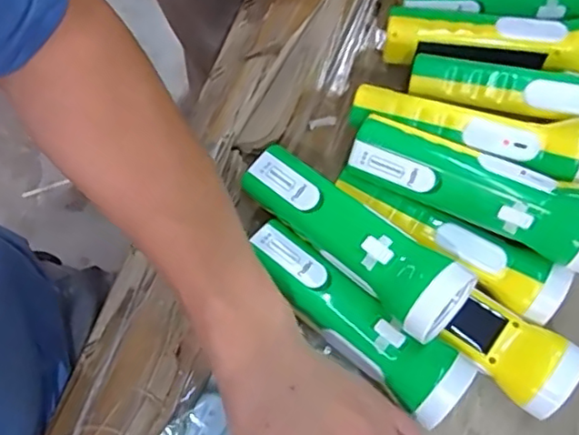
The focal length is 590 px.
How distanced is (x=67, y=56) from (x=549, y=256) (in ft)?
1.040

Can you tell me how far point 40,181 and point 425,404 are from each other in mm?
1130

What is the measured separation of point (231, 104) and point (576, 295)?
0.957ft

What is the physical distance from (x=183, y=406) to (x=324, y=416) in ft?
0.370

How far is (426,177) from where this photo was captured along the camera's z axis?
0.397m

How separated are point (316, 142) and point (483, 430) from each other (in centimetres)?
24.3

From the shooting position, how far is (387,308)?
0.375 meters

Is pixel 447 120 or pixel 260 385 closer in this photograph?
pixel 260 385

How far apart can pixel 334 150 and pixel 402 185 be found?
9.6cm

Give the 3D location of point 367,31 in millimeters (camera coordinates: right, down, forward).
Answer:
(68, -165, 537)

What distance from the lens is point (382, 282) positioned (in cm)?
37.6

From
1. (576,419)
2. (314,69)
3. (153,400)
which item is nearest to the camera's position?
(153,400)

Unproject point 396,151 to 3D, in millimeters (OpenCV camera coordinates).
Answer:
(70, -44, 401)

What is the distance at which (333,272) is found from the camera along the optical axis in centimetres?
40.2

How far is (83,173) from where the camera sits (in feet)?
1.092

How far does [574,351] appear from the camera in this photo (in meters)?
0.384

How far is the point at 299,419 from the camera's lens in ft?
1.003

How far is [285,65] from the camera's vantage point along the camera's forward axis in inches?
18.51

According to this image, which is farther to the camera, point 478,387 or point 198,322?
point 478,387

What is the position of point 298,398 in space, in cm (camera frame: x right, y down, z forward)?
(0.4, 9.6, 31.4)

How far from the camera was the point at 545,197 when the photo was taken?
0.380 metres

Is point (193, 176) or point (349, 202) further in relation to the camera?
point (349, 202)

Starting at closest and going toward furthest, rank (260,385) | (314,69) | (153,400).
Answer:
(260,385), (153,400), (314,69)
